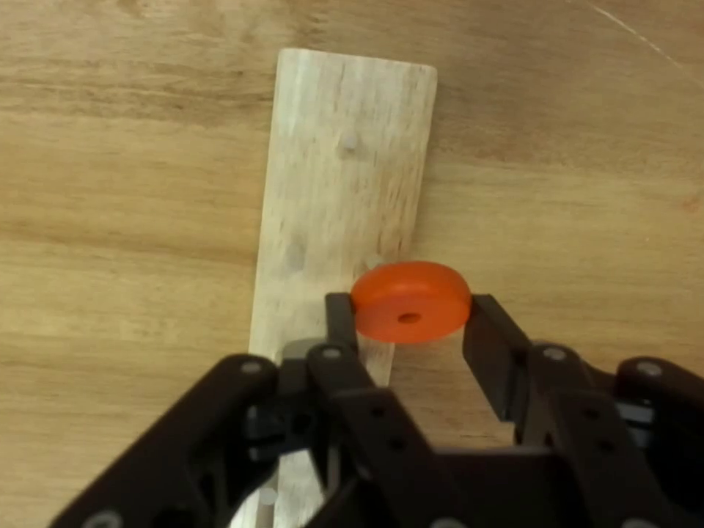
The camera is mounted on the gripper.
1. How far would I have to move to get from the orange disk located at (412,285) to the point at (626,92) in a straight line? Use centimeters. Round it. Digits only.
12
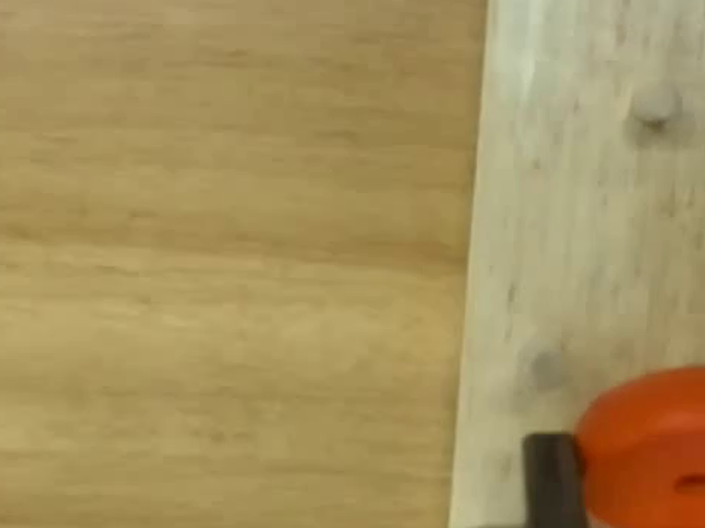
2. How far would I have to move to get from the point at (153,454) to the point at (600,77) in a straight line? Use centimeters. Round it. Digits only.
10
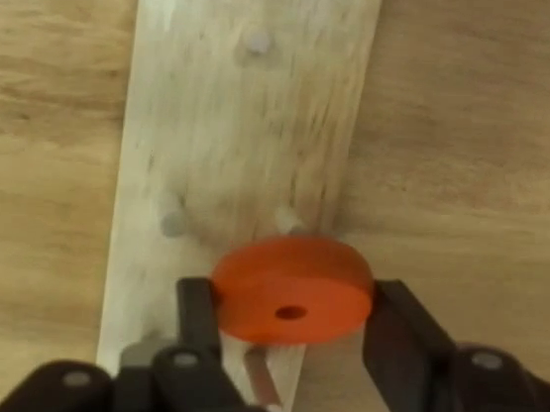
3. How far would I have to move to get from the lone peg located at (255,42) to the disk located at (291,273) in a straight line? Use centimeters. Round it. Digits only.
6
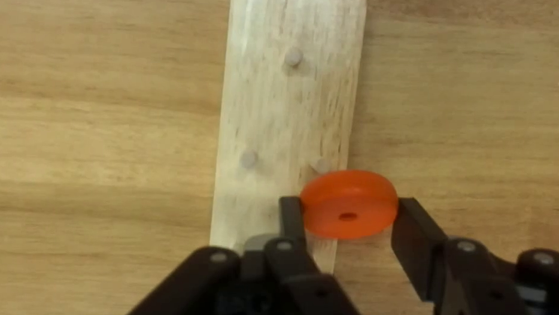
4. How far would I have to move to get from the point at (437,197) to the point at (145,220) in a straight line? Use centimeters. Round it. Digits only.
13
